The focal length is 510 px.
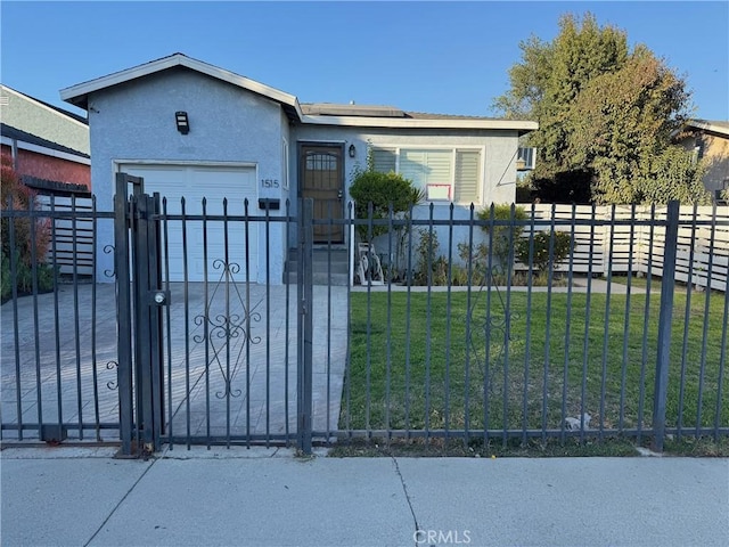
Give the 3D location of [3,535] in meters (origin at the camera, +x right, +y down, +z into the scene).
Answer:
(-1.76, 1.28, 2.47)

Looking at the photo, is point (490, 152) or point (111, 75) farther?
point (490, 152)

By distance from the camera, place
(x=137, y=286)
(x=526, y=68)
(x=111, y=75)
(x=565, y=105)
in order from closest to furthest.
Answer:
(x=137, y=286) < (x=111, y=75) < (x=565, y=105) < (x=526, y=68)

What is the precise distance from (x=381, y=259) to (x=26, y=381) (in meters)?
7.69

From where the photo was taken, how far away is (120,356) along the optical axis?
3.25 meters

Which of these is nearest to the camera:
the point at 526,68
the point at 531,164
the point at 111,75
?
the point at 111,75

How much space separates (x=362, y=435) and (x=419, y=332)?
3135mm

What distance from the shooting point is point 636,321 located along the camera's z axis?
7.26 metres

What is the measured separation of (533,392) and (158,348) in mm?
3070

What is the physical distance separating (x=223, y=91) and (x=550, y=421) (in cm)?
834

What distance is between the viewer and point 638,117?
50.1 feet

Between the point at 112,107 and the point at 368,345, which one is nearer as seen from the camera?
the point at 368,345

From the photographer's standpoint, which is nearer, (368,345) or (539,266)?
(368,345)

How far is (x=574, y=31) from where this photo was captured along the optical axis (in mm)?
18641

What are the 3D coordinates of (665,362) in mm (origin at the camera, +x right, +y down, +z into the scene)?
(2065, 613, 3465)

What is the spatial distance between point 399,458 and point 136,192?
2497 millimetres

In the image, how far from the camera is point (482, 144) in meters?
11.8

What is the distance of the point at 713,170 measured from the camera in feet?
56.0

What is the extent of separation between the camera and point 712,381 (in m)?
4.75

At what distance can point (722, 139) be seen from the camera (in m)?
16.8

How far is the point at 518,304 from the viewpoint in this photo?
8.27m

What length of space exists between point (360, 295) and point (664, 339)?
601 cm

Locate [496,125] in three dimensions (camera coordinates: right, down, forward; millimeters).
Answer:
(3001, -3364, 11531)
